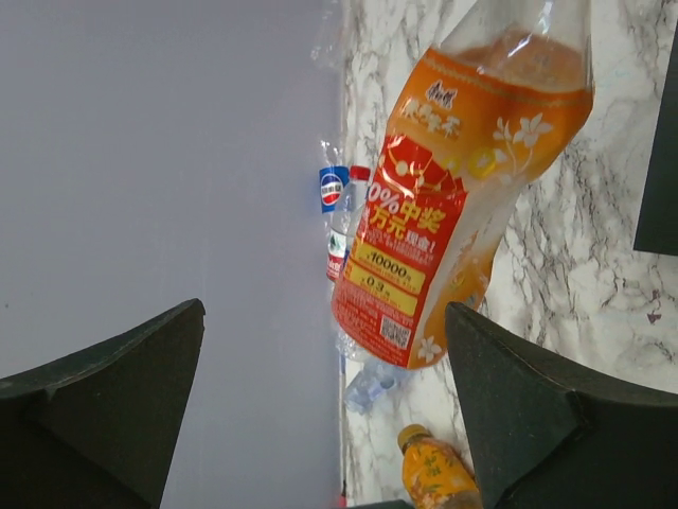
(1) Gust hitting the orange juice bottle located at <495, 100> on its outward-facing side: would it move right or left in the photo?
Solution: Left.
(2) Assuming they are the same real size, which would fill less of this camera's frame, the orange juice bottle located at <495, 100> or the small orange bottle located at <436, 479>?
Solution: The small orange bottle.
